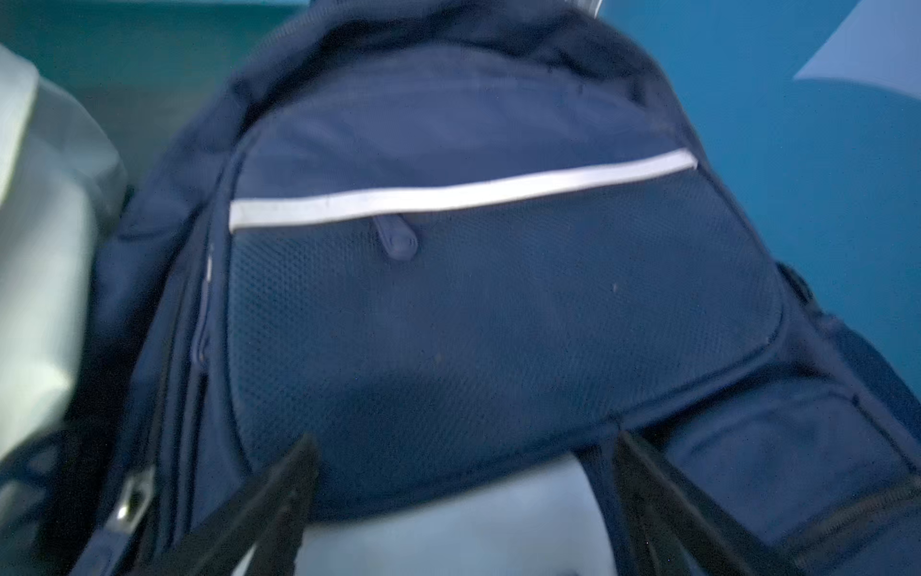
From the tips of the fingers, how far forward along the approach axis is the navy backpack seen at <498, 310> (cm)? about 4.4 centimeters
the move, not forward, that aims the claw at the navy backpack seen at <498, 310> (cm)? right: 1.4 centimeters; up: 2.2 centimeters
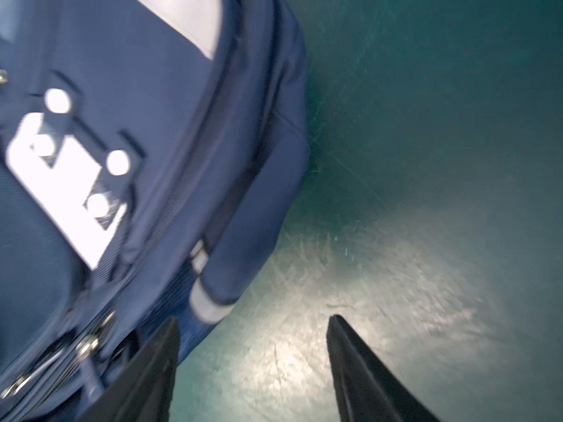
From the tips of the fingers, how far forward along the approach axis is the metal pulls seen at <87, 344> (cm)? about 3.8 centimeters
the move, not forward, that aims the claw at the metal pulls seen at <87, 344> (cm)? left: 10.7 centimeters; down: 6.0 centimeters
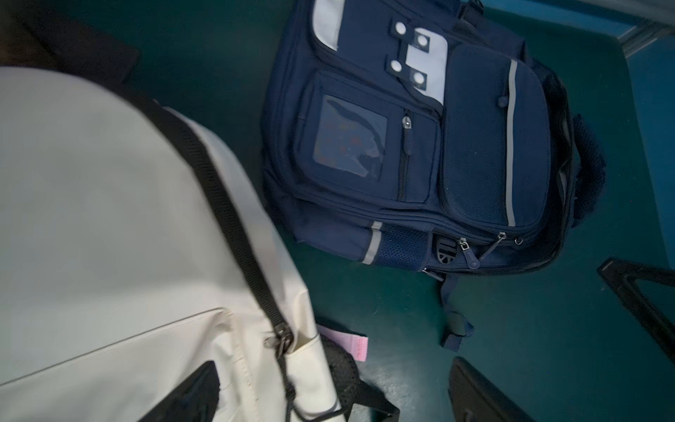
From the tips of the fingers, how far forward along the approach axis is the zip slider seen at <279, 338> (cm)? about 5.7 centimeters
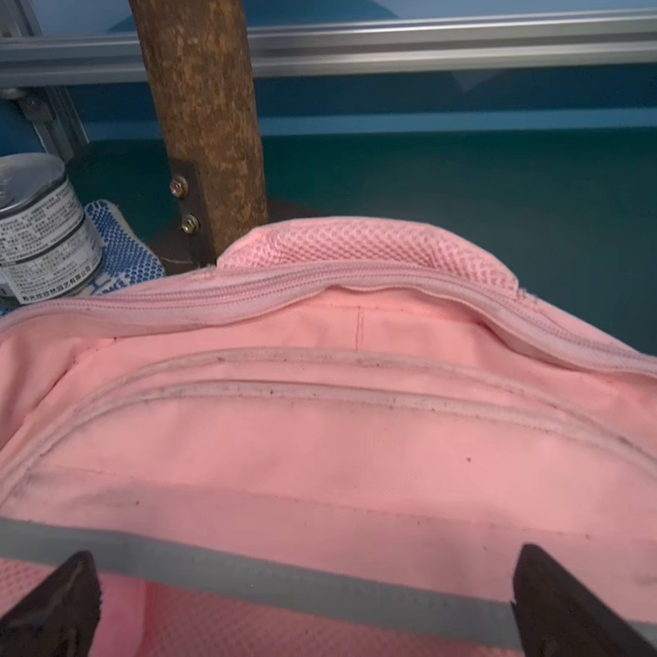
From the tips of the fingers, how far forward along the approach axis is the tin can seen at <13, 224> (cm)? about 14.7 centimeters
